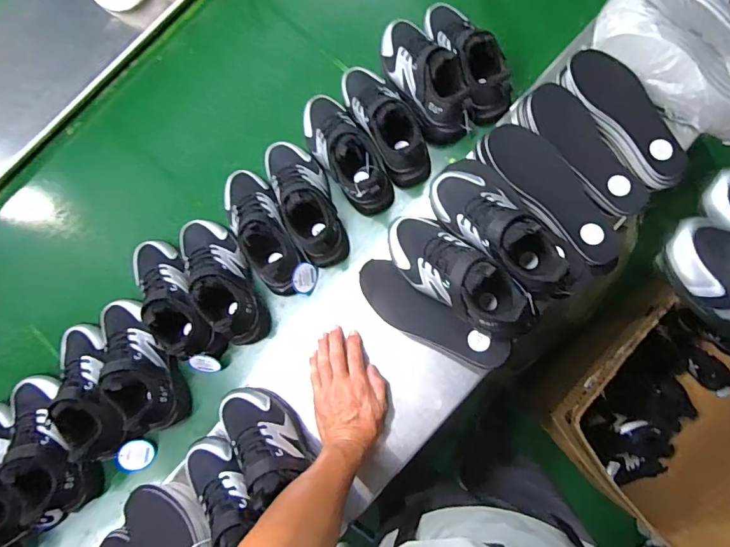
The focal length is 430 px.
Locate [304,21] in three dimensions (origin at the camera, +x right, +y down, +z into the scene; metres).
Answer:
(-0.102, -0.433, 0.755)

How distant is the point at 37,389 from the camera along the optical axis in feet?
2.23

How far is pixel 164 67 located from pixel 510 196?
637 millimetres

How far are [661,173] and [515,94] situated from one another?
0.24 m

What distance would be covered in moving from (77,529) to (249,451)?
348 millimetres

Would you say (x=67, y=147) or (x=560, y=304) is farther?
(x=560, y=304)

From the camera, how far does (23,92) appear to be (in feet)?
2.73

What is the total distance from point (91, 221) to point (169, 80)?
0.28m

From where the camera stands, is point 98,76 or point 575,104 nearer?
point 575,104

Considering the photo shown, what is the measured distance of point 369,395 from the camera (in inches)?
23.00

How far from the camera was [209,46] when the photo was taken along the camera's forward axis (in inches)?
30.83

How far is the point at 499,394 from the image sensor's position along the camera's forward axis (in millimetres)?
1160

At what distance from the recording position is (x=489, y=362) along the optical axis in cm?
55.9

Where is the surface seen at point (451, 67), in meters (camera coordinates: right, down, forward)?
(0.127, -0.298, 0.621)

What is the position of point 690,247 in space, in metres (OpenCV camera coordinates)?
(0.304, -0.024, 0.384)

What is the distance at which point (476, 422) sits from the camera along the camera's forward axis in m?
1.15

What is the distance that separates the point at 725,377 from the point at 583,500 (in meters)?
0.51

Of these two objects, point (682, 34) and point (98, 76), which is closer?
point (682, 34)

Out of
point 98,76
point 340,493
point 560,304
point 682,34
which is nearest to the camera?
point 340,493

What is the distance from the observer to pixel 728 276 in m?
0.37

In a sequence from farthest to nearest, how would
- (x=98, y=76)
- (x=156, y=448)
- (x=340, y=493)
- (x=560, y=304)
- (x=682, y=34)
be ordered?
(x=560, y=304), (x=98, y=76), (x=156, y=448), (x=682, y=34), (x=340, y=493)

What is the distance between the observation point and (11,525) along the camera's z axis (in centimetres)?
61.3

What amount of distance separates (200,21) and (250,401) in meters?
0.67
